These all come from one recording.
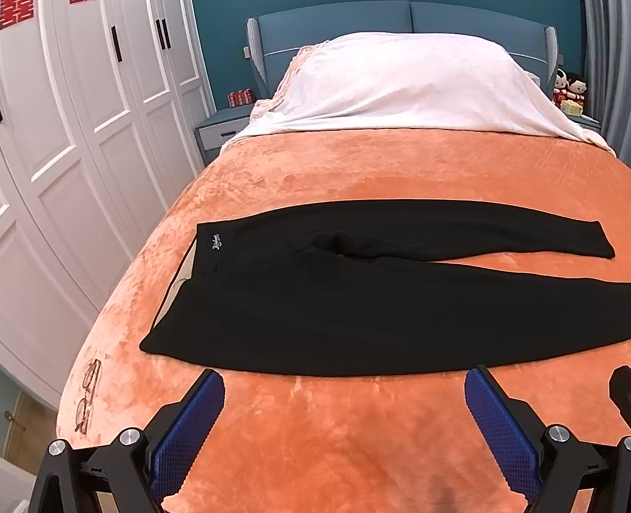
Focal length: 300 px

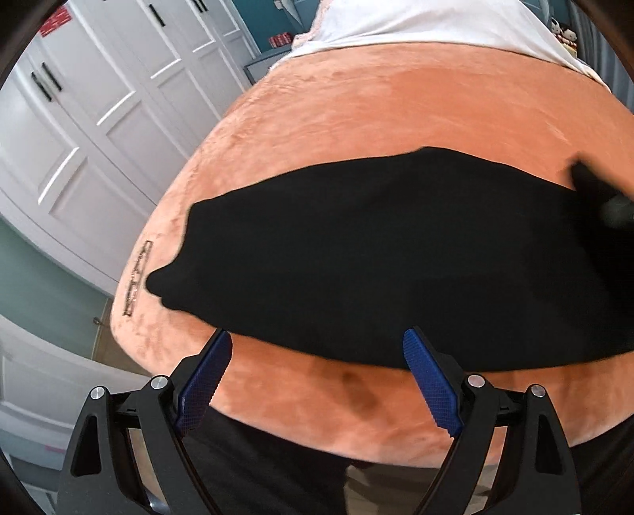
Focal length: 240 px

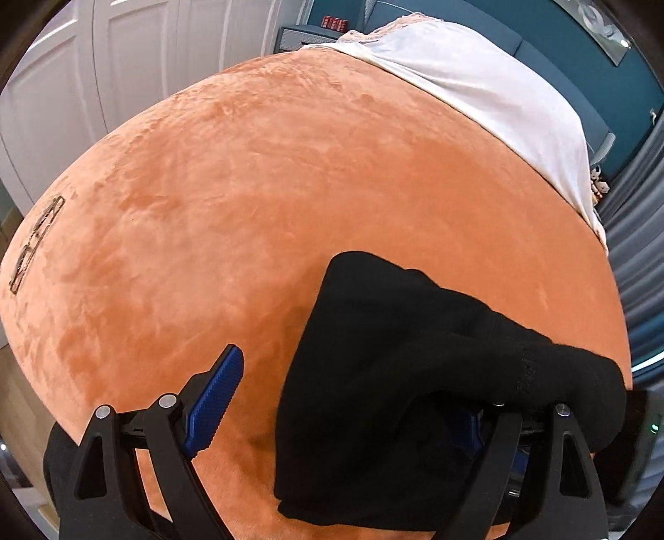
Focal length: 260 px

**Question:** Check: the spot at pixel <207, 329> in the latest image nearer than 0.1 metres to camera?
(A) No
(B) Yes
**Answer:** A

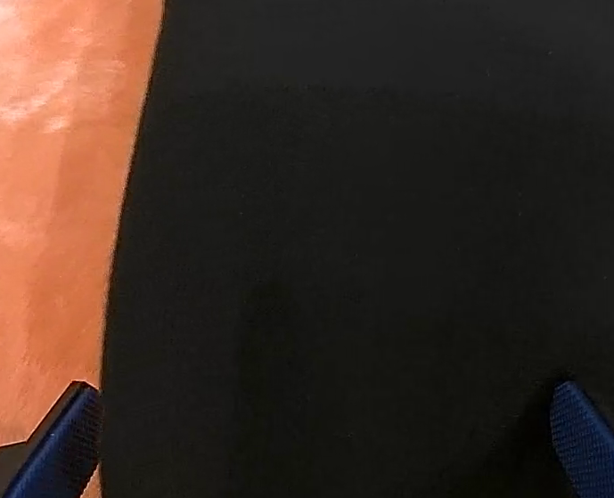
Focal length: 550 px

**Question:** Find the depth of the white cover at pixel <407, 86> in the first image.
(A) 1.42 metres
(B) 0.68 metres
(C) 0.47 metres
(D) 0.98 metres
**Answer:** D

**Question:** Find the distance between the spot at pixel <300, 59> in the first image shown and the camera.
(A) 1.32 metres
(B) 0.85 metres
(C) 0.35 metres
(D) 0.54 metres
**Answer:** A

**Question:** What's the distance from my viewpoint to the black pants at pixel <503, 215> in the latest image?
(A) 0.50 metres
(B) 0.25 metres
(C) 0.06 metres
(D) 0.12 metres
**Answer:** D

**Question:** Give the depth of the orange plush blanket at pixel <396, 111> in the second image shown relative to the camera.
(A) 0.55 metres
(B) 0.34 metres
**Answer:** B

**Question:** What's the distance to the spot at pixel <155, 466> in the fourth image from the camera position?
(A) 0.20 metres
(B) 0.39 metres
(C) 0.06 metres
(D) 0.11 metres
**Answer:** D

